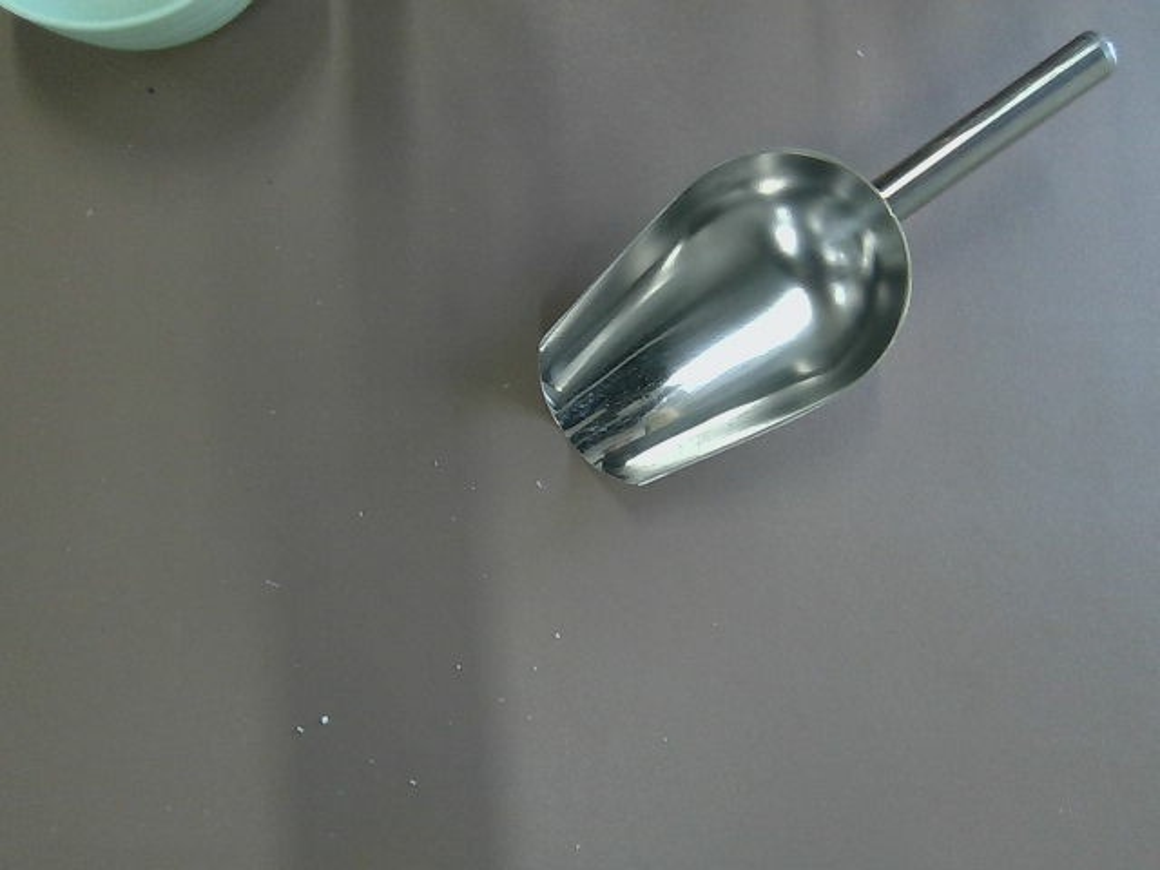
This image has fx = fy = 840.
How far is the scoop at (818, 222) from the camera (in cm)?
32.0
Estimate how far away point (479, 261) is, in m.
0.352
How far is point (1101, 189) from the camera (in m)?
0.350
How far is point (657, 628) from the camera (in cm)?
34.6
